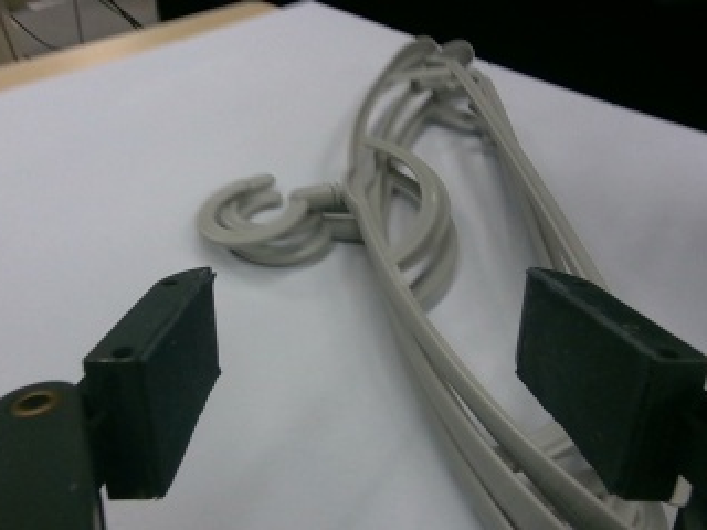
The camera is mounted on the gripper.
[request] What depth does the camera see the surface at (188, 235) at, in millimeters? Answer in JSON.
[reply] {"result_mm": 278}
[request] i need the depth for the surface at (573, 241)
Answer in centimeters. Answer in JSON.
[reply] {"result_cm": 30.6}
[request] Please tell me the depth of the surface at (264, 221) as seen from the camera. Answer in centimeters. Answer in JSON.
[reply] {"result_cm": 29.3}
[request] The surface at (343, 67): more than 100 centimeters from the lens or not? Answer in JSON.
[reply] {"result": false}
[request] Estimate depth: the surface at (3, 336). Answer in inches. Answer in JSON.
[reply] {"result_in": 8.4}
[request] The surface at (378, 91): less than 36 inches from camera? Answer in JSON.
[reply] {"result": true}
